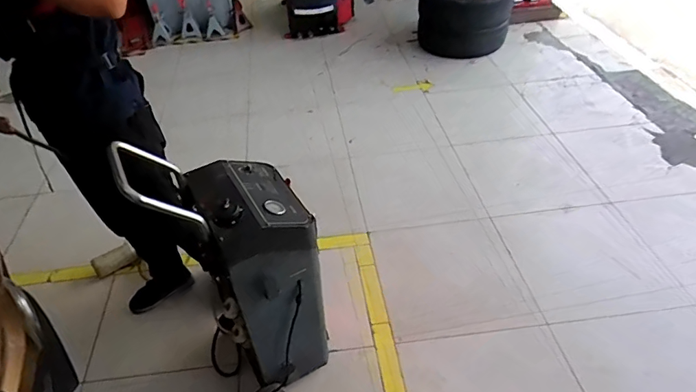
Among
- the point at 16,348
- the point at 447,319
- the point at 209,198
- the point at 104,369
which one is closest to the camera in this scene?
the point at 16,348

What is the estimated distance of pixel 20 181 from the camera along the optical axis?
2112 mm

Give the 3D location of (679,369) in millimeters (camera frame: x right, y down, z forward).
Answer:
(1202, 635, 1713)

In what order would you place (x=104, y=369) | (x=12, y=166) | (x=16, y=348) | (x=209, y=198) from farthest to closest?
(x=12, y=166), (x=104, y=369), (x=209, y=198), (x=16, y=348)

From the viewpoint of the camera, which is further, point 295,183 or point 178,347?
point 295,183

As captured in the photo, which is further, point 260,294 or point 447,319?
point 447,319

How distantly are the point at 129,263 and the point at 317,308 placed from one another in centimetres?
103.5

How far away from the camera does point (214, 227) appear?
1055mm

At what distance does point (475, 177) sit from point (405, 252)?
0.925 metres

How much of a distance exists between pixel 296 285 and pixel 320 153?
1.296m

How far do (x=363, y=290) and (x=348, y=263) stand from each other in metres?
0.161

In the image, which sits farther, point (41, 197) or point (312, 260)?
point (41, 197)

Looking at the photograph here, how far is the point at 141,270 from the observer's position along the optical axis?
1.943 m

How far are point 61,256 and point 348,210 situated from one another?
142.2 centimetres

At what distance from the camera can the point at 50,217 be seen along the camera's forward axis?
2047 millimetres

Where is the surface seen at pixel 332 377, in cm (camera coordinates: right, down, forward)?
(-5.6, 62.5, 153.6)

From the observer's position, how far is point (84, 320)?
1.685 meters

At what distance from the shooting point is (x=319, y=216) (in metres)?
2.377

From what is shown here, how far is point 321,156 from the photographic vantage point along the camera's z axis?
244.2 centimetres

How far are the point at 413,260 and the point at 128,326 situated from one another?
1264mm

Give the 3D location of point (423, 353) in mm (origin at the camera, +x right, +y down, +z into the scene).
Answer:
(284, 599, 1723)

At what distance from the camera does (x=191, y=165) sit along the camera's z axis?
100.28 inches

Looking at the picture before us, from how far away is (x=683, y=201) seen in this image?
225.3cm
